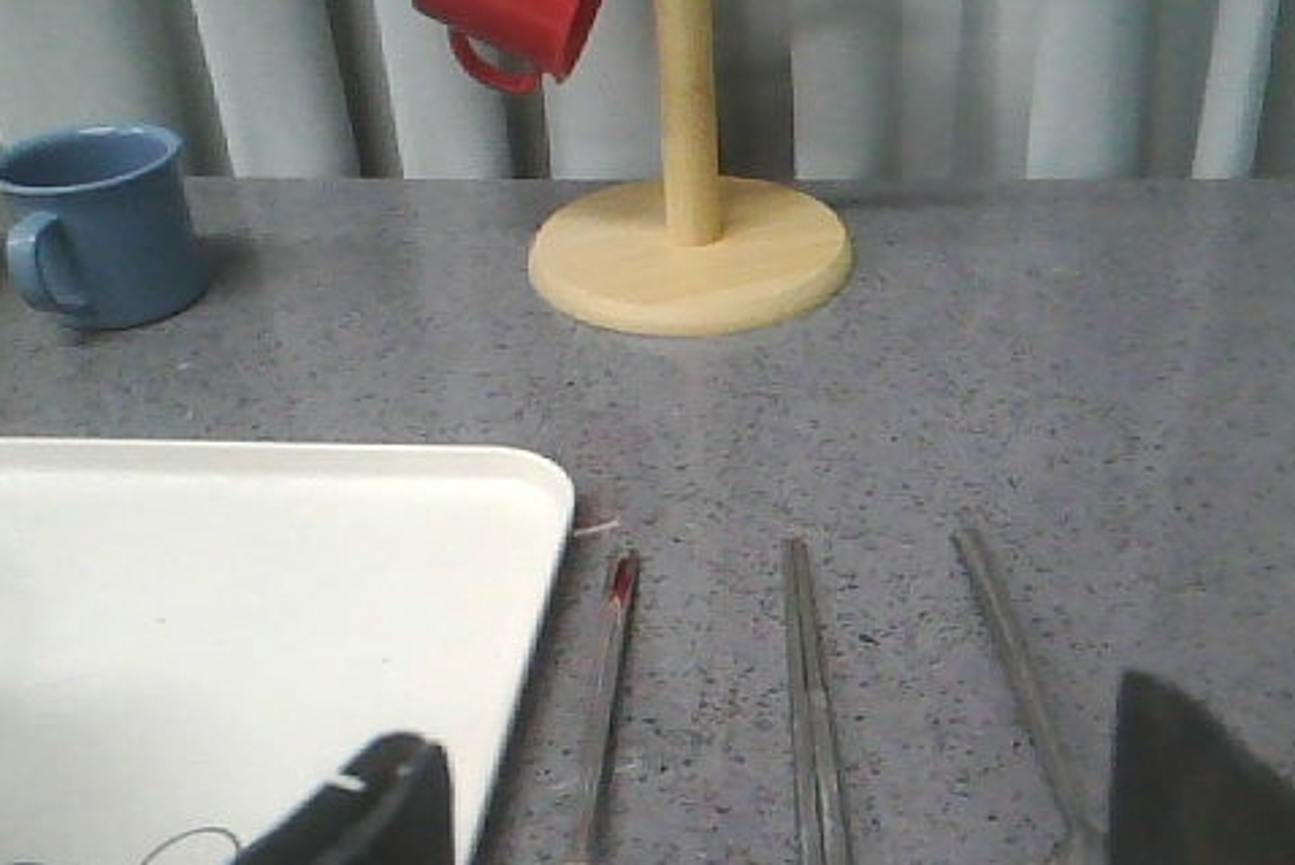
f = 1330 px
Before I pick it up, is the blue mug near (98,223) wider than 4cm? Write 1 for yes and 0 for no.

1

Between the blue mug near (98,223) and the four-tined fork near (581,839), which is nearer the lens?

The four-tined fork.

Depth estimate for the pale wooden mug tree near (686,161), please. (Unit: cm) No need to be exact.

60cm.

